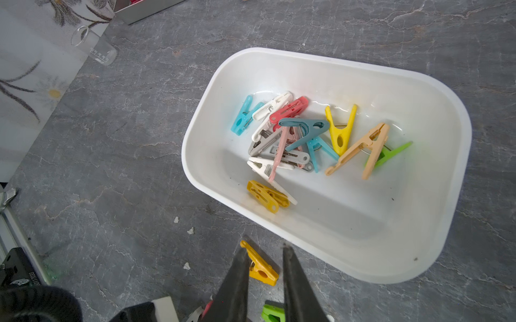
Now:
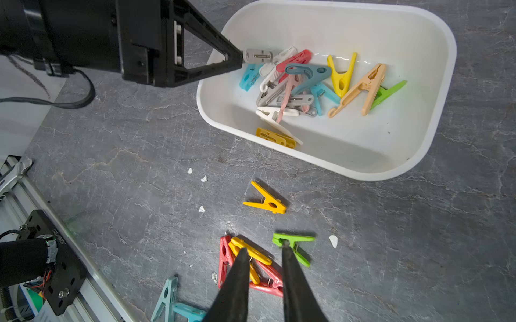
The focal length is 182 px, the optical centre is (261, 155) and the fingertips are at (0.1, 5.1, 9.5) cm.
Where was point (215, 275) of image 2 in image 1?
out of view
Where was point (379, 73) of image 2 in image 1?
[382, 135]
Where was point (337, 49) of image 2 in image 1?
[336, 100]
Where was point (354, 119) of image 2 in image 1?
[353, 180]
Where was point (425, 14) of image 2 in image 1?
[435, 85]
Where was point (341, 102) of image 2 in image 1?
[339, 160]
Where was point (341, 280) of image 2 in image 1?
out of view
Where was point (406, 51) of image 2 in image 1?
[412, 114]
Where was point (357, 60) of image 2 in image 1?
[358, 112]
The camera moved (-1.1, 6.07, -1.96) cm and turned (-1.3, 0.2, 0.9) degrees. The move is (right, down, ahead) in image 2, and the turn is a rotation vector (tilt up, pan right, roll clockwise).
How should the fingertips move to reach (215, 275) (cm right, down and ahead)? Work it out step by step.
Same point in image 1: out of view, so can't triangulate
Depth by eye: about 23.8 cm
Right of the camera: about -6.0 cm
Down from the camera: about 14.6 cm
Offset = (right, down, depth) - fingertips = (-6.0, 14.6, 23.8) - (0.1, 5.1, 9.5) = (-6.1, 9.5, 14.3) cm
If I closed now, would that point be between the fingertips? no
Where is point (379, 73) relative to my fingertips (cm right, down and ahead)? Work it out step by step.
Same point in image 1: (382, 135)
Lens distortion: small, but non-square pixels can throw off triangulation
Depth by eye: about 20.5 cm
Right of the camera: about 13.3 cm
Down from the camera: about -8.6 cm
Offset = (right, down, depth) - fingertips = (13.3, -8.6, 20.5) - (0.1, 5.1, 9.5) = (13.2, -13.7, 11.0) cm
If I closed now, would that point be between the fingertips? no
